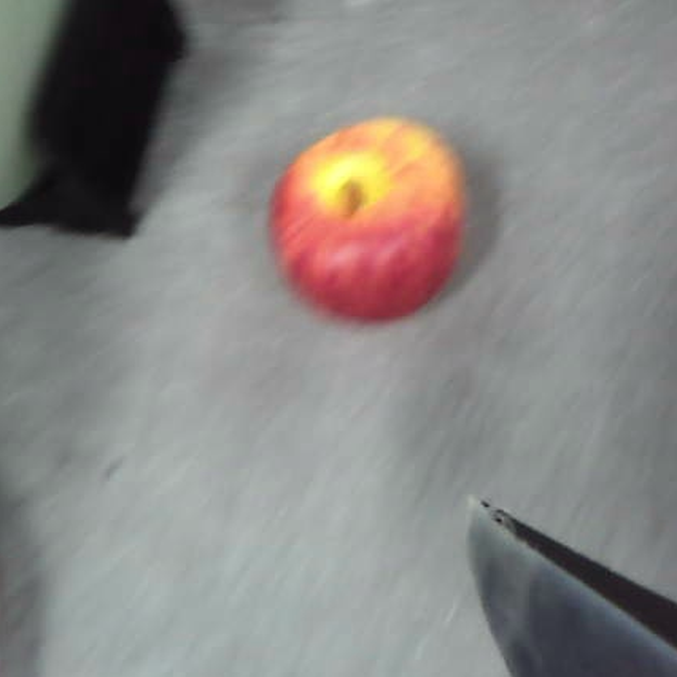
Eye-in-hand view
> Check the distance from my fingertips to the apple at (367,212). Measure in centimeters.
around 15 cm
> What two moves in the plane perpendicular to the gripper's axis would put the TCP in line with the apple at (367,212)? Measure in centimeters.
5 cm to the right, 4 cm up
